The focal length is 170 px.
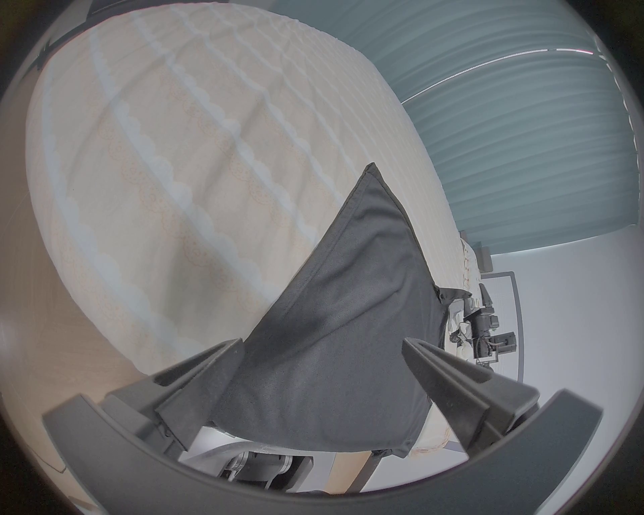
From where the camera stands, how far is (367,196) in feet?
0.872

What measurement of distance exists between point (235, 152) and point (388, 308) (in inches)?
11.37

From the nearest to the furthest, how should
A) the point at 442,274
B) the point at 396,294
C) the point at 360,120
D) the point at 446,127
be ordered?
the point at 396,294 < the point at 360,120 < the point at 442,274 < the point at 446,127

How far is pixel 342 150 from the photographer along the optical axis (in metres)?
0.250

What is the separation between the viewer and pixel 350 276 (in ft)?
0.690

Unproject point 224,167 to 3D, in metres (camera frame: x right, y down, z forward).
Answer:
(-0.084, -0.079, 0.130)

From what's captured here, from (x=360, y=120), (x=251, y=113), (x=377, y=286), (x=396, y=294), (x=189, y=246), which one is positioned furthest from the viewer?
(x=360, y=120)

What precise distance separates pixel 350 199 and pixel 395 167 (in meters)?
0.262

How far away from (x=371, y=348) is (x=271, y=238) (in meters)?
0.199

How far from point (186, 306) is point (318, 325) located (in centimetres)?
12.0

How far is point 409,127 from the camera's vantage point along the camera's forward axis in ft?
2.419

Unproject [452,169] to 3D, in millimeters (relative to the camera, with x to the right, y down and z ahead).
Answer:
(1122, -751, 1171)

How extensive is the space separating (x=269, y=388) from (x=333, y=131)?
1.125ft

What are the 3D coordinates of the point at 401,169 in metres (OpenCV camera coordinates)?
(0.227, -0.247, 0.432)

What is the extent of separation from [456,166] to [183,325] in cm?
180.8

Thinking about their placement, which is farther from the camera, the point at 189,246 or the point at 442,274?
the point at 442,274

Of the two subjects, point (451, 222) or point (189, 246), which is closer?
point (189, 246)

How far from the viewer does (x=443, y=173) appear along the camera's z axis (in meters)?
1.233

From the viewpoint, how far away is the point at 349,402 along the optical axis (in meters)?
0.184

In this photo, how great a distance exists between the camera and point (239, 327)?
0.415ft

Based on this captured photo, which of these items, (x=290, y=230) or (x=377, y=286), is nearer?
(x=290, y=230)

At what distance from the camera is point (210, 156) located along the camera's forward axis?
0.121 m

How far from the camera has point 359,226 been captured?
237mm
